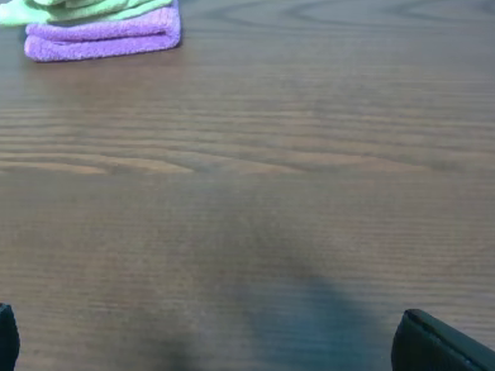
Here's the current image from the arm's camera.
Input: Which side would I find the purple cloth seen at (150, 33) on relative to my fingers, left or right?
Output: left
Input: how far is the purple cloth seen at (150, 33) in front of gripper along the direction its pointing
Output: 14.1 inches
